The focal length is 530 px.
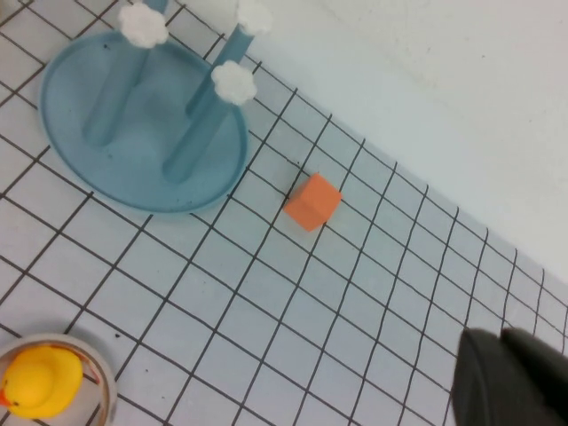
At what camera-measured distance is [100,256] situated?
0.421 m

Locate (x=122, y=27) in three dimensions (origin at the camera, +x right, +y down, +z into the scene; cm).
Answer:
(-9.7, -12.2, 33.9)

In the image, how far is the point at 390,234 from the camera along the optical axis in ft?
1.909

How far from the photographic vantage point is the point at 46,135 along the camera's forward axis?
42.7 cm

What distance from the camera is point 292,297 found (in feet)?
1.611

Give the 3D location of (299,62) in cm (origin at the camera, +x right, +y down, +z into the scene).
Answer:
(2.4, -16.8, 57.3)

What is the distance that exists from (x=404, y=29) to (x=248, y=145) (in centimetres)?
18.1

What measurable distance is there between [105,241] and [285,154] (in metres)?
0.210

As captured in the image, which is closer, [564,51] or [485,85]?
[564,51]

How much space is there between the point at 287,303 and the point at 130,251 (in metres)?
0.147

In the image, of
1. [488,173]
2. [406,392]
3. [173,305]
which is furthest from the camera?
[488,173]

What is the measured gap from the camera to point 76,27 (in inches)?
19.37

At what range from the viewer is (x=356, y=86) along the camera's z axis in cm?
57.1

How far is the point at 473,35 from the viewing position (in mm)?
482

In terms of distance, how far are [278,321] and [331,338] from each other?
5.6cm

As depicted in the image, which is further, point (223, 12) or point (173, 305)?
point (223, 12)

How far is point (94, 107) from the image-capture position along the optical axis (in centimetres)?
42.2

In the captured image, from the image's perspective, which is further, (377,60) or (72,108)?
(377,60)

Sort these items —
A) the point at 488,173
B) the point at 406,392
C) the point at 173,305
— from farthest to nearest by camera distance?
the point at 488,173
the point at 406,392
the point at 173,305

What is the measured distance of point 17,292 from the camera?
1.259ft

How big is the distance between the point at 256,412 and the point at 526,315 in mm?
376

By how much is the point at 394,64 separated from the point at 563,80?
0.497 ft

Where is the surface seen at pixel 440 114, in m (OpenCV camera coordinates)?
(0.170, -0.111, 0.560)
